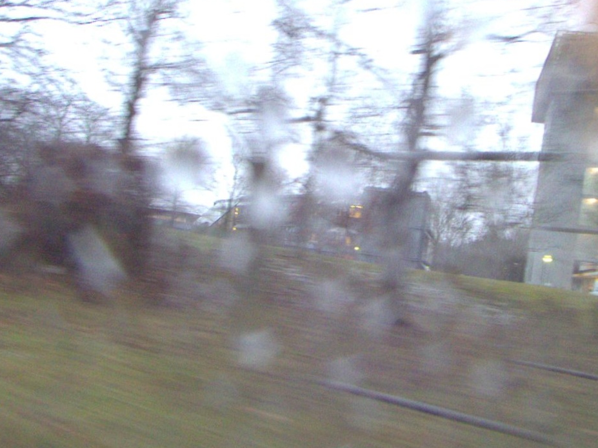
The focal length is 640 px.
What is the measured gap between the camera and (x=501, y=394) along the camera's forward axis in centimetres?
763

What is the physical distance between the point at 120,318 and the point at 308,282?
29.8 feet

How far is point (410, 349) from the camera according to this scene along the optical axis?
1102 centimetres

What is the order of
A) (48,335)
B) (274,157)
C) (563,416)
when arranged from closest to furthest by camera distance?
1. (563,416)
2. (48,335)
3. (274,157)

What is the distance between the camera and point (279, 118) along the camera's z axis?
8.63 meters

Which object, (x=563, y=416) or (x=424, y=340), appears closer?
(x=563, y=416)

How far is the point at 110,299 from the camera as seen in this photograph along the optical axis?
1072 cm

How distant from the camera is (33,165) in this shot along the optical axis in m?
12.5

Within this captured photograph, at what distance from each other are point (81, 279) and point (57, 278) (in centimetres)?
43

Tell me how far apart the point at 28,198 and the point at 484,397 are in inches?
297

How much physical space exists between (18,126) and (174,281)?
4.37 metres

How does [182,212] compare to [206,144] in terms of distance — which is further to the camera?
[182,212]

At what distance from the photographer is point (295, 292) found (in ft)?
54.4

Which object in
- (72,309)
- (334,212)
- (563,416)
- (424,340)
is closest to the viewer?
(563,416)

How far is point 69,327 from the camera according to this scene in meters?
8.43

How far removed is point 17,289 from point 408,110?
8.73 metres

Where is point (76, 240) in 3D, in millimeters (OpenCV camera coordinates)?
(-3690, 284, 10948)

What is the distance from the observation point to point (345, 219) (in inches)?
1725

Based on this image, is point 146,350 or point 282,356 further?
point 282,356

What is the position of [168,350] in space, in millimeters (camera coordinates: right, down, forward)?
(-1561, 1476, 7694)

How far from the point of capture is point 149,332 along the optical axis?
8.71 m

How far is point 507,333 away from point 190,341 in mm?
11063

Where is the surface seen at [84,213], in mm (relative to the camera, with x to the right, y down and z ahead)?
(-3630, -162, 11200)
